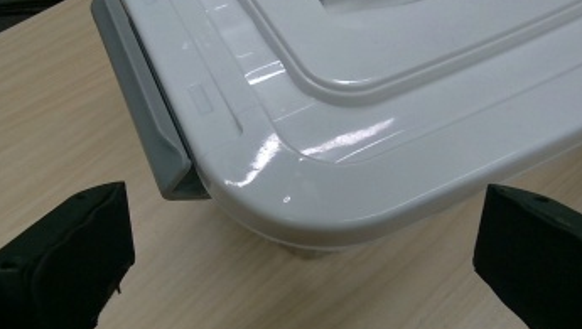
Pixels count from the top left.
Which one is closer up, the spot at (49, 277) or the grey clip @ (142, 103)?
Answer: the spot at (49, 277)
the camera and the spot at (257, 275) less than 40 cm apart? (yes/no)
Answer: yes
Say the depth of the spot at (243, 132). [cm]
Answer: about 10.8 cm
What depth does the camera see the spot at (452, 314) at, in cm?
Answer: about 20.6 cm
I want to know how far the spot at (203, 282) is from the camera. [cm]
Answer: about 21.2 cm
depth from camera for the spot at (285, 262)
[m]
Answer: about 0.218 m
